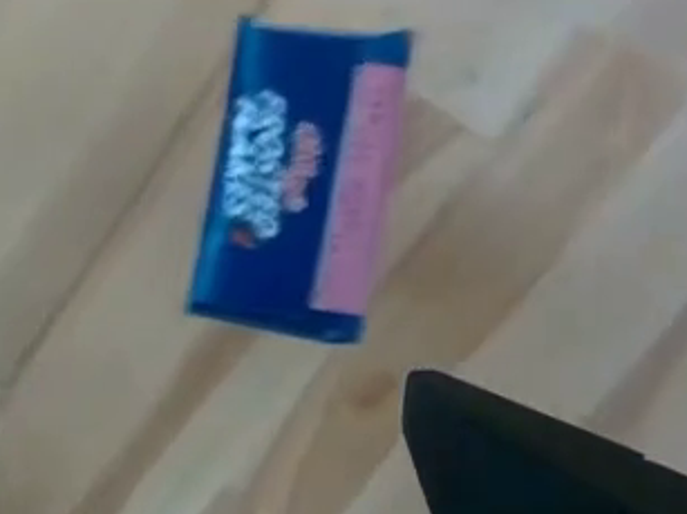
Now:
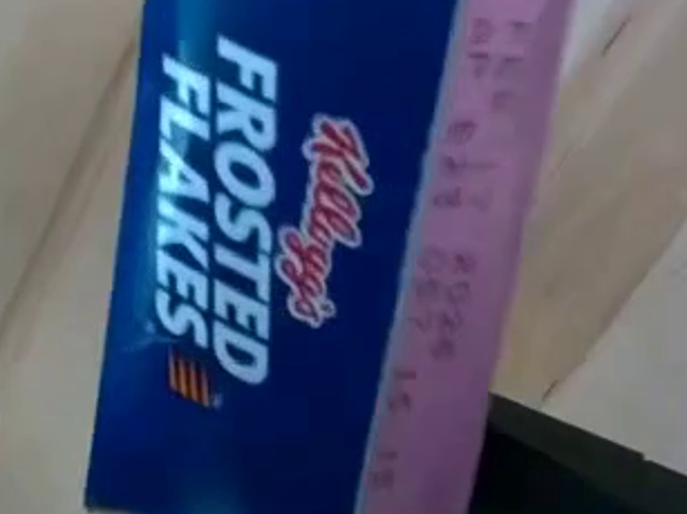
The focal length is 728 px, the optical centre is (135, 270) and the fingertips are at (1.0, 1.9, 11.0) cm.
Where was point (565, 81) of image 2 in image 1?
[497, 138]
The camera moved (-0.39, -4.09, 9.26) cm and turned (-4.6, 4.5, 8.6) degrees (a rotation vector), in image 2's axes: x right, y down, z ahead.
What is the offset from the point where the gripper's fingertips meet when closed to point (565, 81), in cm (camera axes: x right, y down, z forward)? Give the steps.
Match in image 1: (497, 138)
Lens distortion: small
Without the rotation = (497, 138) rotated by (4.6, -4.5, -8.6) degrees = (408, 34)
Disparity in x = 408 − 565 = -157 px
Pixels from centre = 408 − 135 = 273 px
Depth = (focal length × move right − pixels from centre × move ahead) ÷ disparity = (728 × (-0.39) − 273 × 9.26) ÷ (-157) = (-283.92 − 2527.98) ÷ (-157) = -2811.9 ÷ (-157) = 17.9 cm
Right of the camera = (x − centre x) × depth ÷ focal length = (565 − 135) × 17.9 ÷ 728 = 10.6 cm
Down from the camera = (y − centre y) × depth ÷ focal length = (81 − 270) × 17.9 ÷ 728 = -4.6 cm
Offset = (right, down, depth) − fingertips = (10.6, -4.6, 17.9) − (1.0, 1.9, 11.0) = (9.6, -6.5, 6.9) cm
Would closing now pinch that exact spot? no
